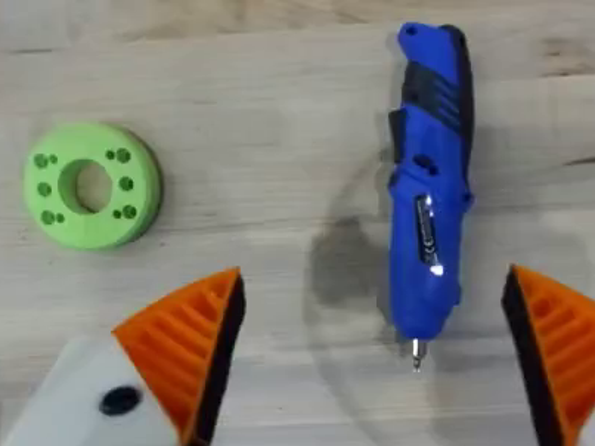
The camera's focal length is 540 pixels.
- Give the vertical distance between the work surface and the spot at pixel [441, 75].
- approximately 0.037 metres
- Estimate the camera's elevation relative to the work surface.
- approximately 0.385 metres
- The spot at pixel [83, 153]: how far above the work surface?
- approximately 0.021 metres
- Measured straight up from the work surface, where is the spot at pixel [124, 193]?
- approximately 0.021 metres
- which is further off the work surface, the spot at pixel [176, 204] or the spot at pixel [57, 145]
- the spot at pixel [57, 145]
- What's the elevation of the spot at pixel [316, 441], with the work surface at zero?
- approximately 0.000 metres
